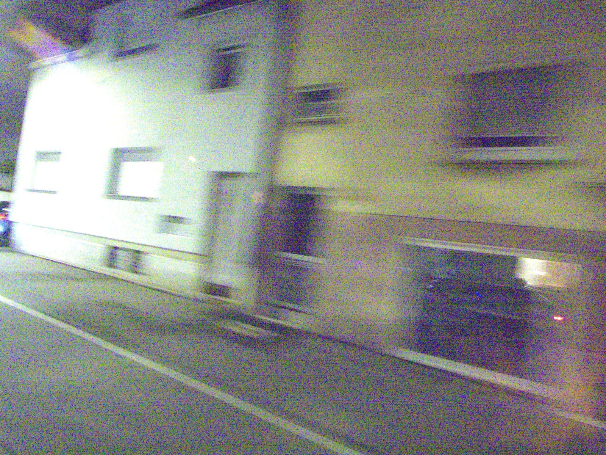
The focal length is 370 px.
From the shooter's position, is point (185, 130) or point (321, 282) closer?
point (321, 282)

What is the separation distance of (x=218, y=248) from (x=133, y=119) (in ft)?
12.6

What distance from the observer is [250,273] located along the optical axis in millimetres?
6513

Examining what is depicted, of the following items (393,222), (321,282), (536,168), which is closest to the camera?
(536,168)

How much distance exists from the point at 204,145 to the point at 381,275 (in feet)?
14.0

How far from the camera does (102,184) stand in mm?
8917

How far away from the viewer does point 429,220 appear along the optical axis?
5.32 m

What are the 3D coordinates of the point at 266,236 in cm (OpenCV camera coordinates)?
(-64, 16, 655)

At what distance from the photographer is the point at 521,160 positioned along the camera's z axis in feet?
15.8

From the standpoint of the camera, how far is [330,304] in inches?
229

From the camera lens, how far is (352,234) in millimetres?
5765

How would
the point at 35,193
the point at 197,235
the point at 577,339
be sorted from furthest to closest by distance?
the point at 35,193 → the point at 197,235 → the point at 577,339

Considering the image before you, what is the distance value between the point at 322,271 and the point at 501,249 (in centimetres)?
250

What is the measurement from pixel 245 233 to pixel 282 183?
1071 millimetres

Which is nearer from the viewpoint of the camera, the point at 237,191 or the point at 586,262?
the point at 586,262

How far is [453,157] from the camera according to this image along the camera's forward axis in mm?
5374

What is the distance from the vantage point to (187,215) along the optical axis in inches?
292

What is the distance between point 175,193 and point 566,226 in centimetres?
660

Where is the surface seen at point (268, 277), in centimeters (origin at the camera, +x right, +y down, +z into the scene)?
(-61, 85, 655)

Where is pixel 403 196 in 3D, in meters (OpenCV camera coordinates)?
(1.48, -0.44, 5.56)

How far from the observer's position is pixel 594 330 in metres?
4.30

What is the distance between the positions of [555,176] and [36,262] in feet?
34.7

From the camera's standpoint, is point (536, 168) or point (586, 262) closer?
point (586, 262)
